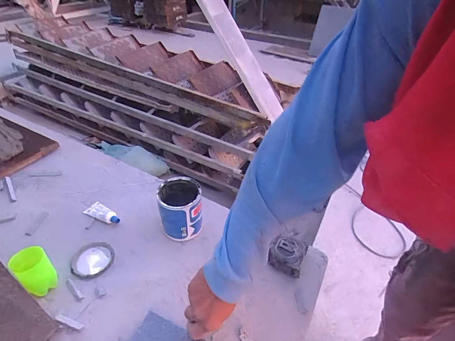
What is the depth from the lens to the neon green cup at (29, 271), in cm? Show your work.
Edge pixels: (18, 251), (48, 292)
Real size across the line of sight ≈ 10.1 cm
Size in the image = √((48 − 18)² + (292 − 251)²) = 51 px
Focal length ≈ 270 px
Distance from the camera = focal length × real size / size in the image = 270 × 10.1 / 51 = 53.5 cm
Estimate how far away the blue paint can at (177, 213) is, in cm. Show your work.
Edge pixels: (179, 176), (179, 241)
Real size across the line of sight ≈ 15.8 cm
Size in the image = 241 − 176 = 65 px
Distance from the camera = focal length × real size / size in the image = 270 × 15.8 / 65 = 65.6 cm
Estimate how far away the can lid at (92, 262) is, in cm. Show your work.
Edge pixels: (71, 260), (114, 260)
Real size across the line of sight ≈ 9.7 cm
Size in the image = 114 − 71 = 43 px
Distance from the camera = focal length × real size / size in the image = 270 × 9.7 / 43 = 60.9 cm
